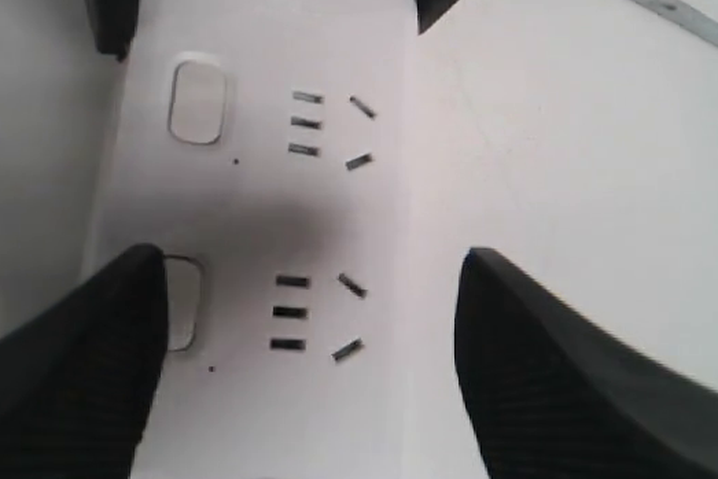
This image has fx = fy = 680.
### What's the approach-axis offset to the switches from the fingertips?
0.035 m

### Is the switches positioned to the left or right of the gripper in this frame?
left

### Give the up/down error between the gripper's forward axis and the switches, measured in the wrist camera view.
up by 0.032 m

